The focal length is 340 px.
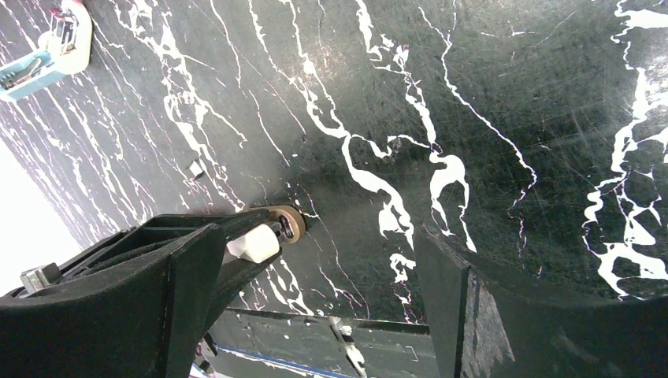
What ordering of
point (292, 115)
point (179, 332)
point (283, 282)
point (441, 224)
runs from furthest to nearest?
point (283, 282) > point (292, 115) > point (441, 224) > point (179, 332)

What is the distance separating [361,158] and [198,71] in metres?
0.133

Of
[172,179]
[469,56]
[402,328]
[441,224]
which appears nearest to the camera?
[469,56]

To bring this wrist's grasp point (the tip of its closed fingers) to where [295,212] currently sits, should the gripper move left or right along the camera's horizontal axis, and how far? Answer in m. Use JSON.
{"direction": "left", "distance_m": 0.020}

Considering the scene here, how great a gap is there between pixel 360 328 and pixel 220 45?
0.228 m

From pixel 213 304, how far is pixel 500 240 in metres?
0.162

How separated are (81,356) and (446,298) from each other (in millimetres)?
96

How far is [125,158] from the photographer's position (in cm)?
36.3

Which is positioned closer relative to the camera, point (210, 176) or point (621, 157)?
point (621, 157)

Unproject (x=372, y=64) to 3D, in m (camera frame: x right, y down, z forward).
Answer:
(0.018, -0.061, 0.163)

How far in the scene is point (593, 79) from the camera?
12.0 centimetres

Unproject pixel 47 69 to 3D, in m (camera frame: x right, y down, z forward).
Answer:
(-0.251, -0.107, 0.295)

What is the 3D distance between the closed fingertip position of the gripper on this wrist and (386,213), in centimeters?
6.4

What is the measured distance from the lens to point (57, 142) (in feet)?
1.512

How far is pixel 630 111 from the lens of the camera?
4.66 inches

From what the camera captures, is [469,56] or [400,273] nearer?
[469,56]

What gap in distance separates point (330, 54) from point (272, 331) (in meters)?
0.293

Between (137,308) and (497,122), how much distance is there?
0.475ft

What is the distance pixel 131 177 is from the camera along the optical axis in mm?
376

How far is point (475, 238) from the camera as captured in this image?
175 mm

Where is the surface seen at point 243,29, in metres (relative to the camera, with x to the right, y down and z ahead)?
(-0.053, -0.094, 0.196)

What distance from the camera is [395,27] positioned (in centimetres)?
15.0

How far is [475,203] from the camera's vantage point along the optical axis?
166 millimetres

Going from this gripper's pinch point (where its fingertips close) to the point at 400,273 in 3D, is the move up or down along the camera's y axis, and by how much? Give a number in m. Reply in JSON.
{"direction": "down", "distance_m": 0.034}

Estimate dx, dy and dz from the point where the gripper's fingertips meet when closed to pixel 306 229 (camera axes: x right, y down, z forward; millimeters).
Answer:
(-13, 9, 98)

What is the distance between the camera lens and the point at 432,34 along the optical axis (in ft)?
0.468

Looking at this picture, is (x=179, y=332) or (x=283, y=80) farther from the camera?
(x=283, y=80)
